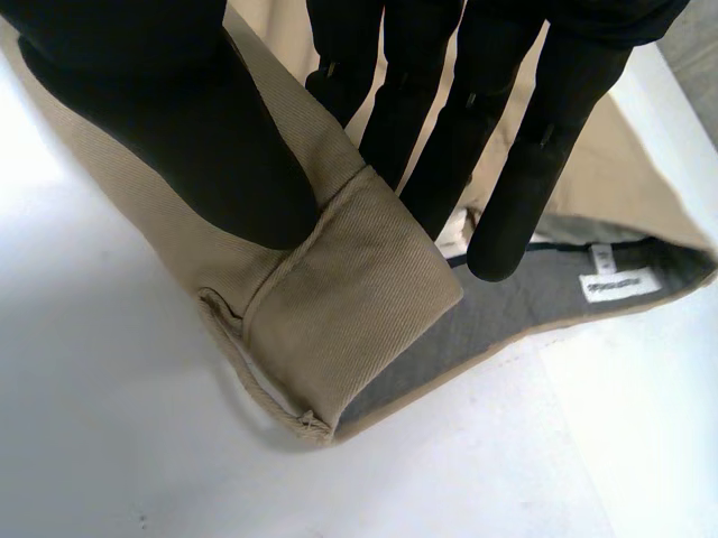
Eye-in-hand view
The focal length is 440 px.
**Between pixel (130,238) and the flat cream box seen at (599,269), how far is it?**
This photo doesn't show any flat cream box.

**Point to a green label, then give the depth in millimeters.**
I can't spot any green label.

**The white label seen at (619,286) is how far from the camera?**
Approx. 275 mm

